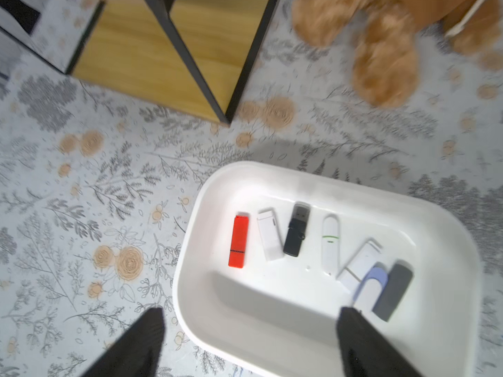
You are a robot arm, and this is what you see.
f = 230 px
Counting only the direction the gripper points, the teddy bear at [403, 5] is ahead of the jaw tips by 25.6 cm.
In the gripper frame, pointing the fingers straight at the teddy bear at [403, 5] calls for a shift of 16.8 cm right and 14.0 cm up.
